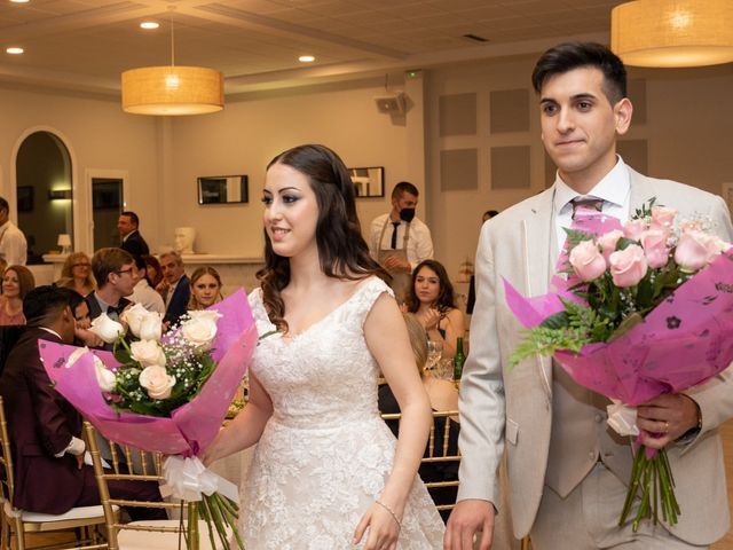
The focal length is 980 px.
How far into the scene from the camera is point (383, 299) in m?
2.62

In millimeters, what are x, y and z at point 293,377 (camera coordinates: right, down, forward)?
(-192, 270, 2590)

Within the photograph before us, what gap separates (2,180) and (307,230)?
12.0 m

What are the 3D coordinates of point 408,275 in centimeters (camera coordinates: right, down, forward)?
(43, 1, 1005)

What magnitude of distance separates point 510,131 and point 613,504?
11549 mm

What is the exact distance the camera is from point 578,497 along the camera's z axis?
215 centimetres

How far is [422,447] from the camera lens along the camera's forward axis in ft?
8.06

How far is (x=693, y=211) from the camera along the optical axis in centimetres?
211

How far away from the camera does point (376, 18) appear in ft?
34.3

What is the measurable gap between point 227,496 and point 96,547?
1.99 metres

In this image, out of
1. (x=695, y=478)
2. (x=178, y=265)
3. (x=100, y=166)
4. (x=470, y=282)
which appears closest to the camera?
(x=695, y=478)

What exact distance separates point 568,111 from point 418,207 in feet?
37.2

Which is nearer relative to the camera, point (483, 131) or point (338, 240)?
point (338, 240)

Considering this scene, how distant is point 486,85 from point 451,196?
5.20ft

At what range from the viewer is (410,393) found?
2502 millimetres

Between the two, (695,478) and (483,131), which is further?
(483,131)

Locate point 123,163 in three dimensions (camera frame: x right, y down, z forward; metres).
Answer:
(-3.81, -1.75, 15.38)

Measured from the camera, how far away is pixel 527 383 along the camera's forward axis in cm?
218

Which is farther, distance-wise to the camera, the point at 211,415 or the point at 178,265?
the point at 178,265

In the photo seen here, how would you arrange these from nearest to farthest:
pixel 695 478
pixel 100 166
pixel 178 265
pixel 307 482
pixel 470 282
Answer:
pixel 695 478 → pixel 307 482 → pixel 178 265 → pixel 470 282 → pixel 100 166

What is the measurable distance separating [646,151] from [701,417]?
36.5 feet

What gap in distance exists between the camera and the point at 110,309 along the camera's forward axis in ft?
21.5

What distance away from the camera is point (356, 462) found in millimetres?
2605
